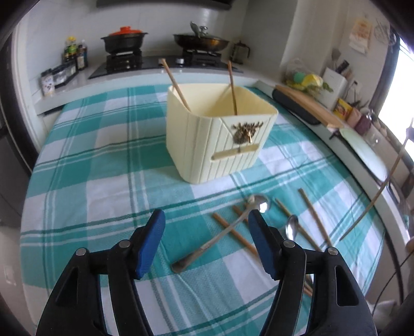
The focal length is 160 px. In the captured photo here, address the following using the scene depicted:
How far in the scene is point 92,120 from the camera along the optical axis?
0.346 meters

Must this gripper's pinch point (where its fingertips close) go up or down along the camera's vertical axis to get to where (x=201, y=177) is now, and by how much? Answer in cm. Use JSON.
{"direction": "up", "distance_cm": 2.6}

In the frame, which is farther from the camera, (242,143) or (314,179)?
(314,179)

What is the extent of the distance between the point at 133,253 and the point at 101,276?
0.152 metres

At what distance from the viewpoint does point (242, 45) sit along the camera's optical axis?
88.6 centimetres

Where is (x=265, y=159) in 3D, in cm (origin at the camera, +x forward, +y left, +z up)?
(34.4, -13.5, 2.7)

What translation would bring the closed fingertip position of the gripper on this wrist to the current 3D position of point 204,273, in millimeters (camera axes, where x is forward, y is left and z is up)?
(43, 2, -95)

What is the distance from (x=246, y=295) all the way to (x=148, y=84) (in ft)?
2.168

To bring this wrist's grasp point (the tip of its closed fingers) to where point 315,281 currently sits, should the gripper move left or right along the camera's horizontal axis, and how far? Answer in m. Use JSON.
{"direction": "right", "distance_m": 0.058}

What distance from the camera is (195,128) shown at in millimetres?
188

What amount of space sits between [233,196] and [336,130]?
0.508 metres

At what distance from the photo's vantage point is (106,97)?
432mm

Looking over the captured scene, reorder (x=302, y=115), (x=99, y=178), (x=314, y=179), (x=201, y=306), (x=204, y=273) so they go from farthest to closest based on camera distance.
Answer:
(x=302, y=115) → (x=314, y=179) → (x=99, y=178) → (x=204, y=273) → (x=201, y=306)

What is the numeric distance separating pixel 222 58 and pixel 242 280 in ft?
4.364

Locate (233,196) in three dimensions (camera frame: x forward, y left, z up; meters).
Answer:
(0.261, -0.046, -0.043)

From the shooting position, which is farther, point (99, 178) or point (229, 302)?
point (99, 178)

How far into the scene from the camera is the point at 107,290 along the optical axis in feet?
0.421

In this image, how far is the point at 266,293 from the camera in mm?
158

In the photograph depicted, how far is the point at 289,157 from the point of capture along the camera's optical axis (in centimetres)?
36.7

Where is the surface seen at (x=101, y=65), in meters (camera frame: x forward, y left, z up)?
(0.606, 0.584, 0.594)

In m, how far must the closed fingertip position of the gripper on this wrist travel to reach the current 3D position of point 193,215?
0.103

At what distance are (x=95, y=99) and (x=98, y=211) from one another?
0.442 meters

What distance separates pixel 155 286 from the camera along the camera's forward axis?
150 mm

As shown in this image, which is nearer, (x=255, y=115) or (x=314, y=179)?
(x=255, y=115)

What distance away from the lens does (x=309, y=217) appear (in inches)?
9.95

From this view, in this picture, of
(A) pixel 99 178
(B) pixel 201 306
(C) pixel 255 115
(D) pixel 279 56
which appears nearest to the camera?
(B) pixel 201 306

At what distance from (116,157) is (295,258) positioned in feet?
1.028
